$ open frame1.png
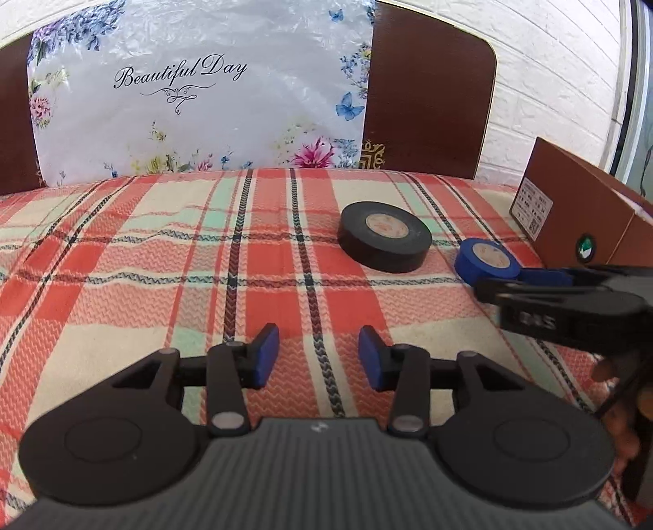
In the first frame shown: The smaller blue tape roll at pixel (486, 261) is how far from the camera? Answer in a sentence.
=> From where the picture was taken, the smaller blue tape roll at pixel (486, 261) is about 0.215 m away.
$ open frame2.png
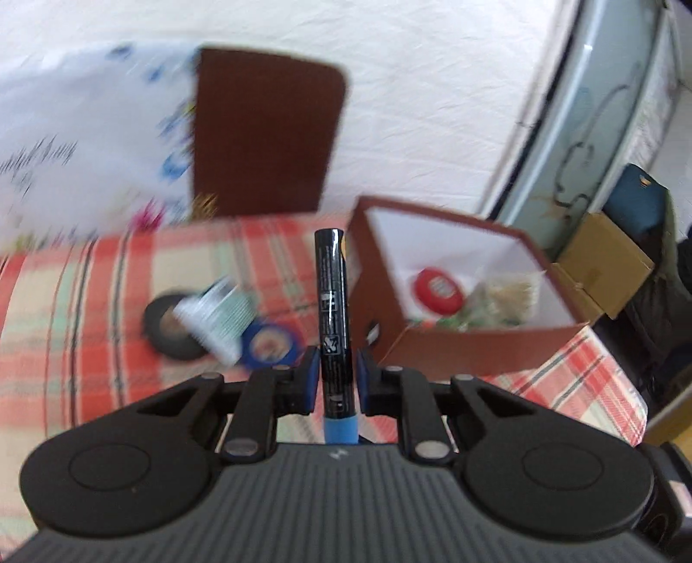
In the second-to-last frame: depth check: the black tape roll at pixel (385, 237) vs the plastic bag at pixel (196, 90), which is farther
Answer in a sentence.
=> Out of the black tape roll at pixel (385, 237) and the plastic bag at pixel (196, 90), the one further from the camera is the plastic bag.
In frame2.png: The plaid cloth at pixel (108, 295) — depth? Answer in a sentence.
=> Relative to the camera, the plaid cloth at pixel (108, 295) sits at a depth of 0.290 m.
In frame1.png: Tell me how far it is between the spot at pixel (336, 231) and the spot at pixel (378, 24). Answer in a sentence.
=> The distance of the spot at pixel (336, 231) from the spot at pixel (378, 24) is about 0.287 m.
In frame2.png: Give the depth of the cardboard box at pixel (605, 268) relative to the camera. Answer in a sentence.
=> Along the camera's viewing axis, the cardboard box at pixel (605, 268) is 0.977 m out.
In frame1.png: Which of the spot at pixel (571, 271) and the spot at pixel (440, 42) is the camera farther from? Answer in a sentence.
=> Of the spot at pixel (571, 271) and the spot at pixel (440, 42), the one sitting further away is the spot at pixel (440, 42).
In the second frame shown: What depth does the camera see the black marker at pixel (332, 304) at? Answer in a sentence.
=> The camera sees the black marker at pixel (332, 304) at a depth of 0.144 m.
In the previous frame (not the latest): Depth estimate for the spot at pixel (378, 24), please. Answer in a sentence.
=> The camera is separated from the spot at pixel (378, 24) by 0.294 m.
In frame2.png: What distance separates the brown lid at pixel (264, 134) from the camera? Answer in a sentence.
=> The brown lid at pixel (264, 134) has a depth from the camera of 0.394 m.
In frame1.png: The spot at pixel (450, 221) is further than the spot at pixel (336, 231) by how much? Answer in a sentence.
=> Along the depth axis, the spot at pixel (450, 221) lies beyond the spot at pixel (336, 231) by 0.044 m.
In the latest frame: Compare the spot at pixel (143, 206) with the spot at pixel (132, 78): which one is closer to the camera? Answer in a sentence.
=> Of the spot at pixel (143, 206) and the spot at pixel (132, 78), the lower depth value goes to the spot at pixel (132, 78).
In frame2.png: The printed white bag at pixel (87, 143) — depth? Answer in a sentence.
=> The printed white bag at pixel (87, 143) appears at a camera distance of 0.274 m.
